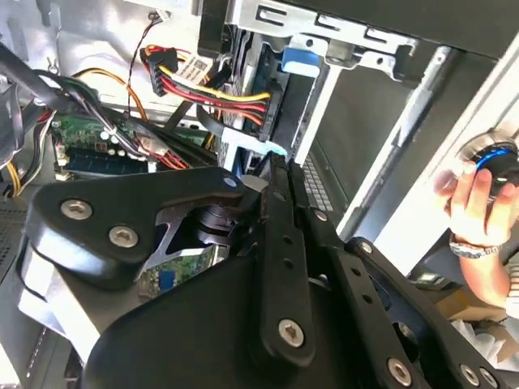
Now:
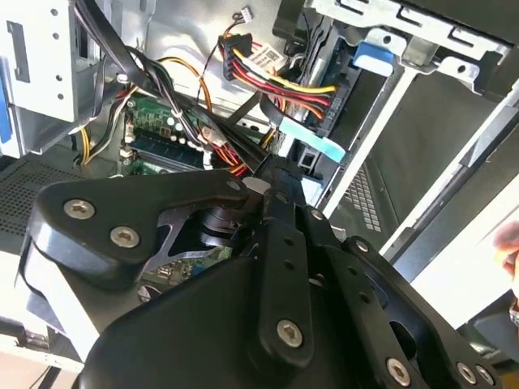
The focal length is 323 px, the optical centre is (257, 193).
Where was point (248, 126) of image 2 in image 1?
[187, 125]
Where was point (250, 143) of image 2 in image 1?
[192, 146]
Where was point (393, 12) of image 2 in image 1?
[311, 20]
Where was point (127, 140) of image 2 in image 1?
[61, 163]
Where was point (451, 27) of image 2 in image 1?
[365, 27]
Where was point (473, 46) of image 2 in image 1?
[387, 42]
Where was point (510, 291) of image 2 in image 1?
[448, 229]
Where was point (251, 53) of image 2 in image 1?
[178, 67]
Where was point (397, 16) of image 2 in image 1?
[315, 23]
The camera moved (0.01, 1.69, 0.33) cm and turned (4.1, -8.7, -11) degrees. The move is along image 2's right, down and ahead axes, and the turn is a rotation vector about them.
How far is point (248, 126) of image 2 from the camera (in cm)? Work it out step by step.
Same point in image 1: (187, 125)
Lens distortion: small
With the camera's turn undone = (187, 125) rotated by (-4.1, 8.7, 11) degrees = (249, 143)
Parallax in y = 143 - 126 = 17 px
Pixels from centre = 143 - 193 = -50 px
Depth = (focal length · move down - pixels from centre · move ahead) / parallax = (323 · 1.69 - (-50) · 0.33) / 17 = (545.87 - (-16.5)) / 17 = 562.37 / 17 = 33.1 cm
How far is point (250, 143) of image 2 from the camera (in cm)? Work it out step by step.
Same point in image 1: (192, 146)
Lens distortion: small
With the camera's turn undone = (192, 146) rotated by (-4.1, 8.7, 11) degrees = (250, 163)
Parallax in y = 163 - 143 = 20 px
Pixels from centre = 163 - 193 = -30 px
Depth = (focal length · move down - pixels from centre · move ahead) / parallax = (323 · 1.69 - (-30) · 0.33) / 20 = (545.87 - (-9.9)) / 20 = 555.77 / 20 = 27.8 cm
